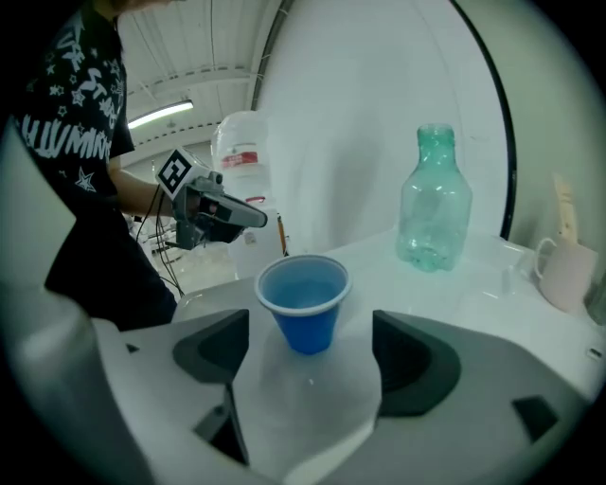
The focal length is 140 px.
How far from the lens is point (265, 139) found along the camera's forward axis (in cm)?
65.6

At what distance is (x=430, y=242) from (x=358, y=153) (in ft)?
1.359

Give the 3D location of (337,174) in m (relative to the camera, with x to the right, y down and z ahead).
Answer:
(0.143, -0.295, 0.602)

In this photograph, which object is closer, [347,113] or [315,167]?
[347,113]

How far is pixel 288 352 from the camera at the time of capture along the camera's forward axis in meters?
0.112

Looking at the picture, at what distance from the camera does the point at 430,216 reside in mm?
188

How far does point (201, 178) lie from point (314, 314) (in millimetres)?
259

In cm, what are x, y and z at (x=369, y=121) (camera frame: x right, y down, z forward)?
(21.1, -39.2, 36.8)

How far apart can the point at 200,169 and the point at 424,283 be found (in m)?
0.396

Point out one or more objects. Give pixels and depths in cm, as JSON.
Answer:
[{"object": "counter", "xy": [365, 275], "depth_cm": 21.7}]

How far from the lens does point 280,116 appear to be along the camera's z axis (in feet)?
3.534

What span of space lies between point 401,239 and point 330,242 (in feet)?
1.724

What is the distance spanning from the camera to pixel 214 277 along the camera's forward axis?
6.109ft

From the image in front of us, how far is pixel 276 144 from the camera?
4.464 ft

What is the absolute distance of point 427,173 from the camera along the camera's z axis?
182mm

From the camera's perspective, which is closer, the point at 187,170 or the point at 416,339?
the point at 416,339

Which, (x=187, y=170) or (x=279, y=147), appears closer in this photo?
(x=187, y=170)

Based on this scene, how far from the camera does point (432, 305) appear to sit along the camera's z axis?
0.446 ft
